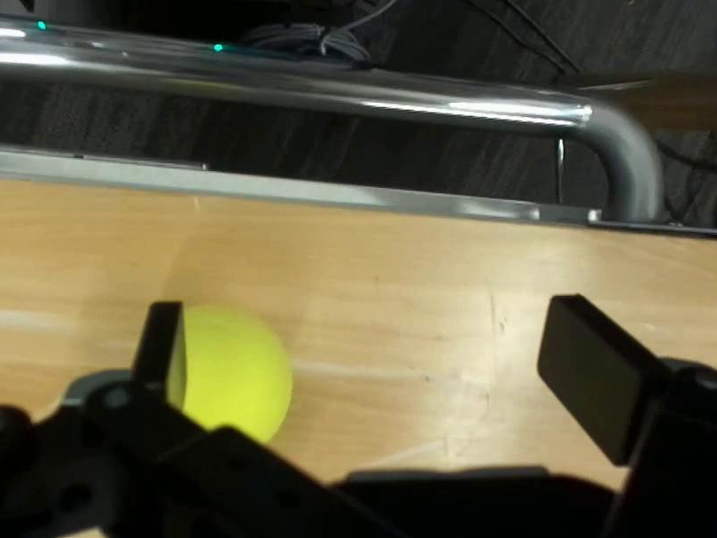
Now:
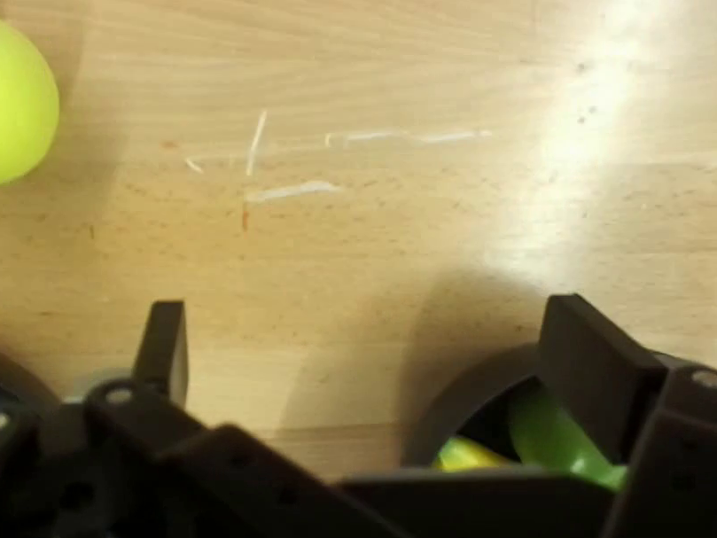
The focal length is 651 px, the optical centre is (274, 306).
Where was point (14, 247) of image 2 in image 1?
out of view
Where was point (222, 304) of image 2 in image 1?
out of view
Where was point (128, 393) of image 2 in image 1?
on the gripper
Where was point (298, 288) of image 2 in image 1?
out of view
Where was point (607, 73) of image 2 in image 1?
out of view
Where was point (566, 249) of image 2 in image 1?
out of view
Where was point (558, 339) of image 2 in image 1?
on the gripper
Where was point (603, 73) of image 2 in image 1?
out of view
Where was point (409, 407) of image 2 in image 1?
out of view
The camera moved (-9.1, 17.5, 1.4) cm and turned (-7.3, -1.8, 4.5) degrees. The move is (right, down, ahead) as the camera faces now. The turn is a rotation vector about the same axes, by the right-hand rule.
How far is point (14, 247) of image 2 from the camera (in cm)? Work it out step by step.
Match in image 1: out of view, so can't triangulate
Depth ≈ 28.1 cm
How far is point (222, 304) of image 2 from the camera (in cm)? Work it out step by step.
Match in image 1: out of view, so can't triangulate
Depth ≈ 29.7 cm
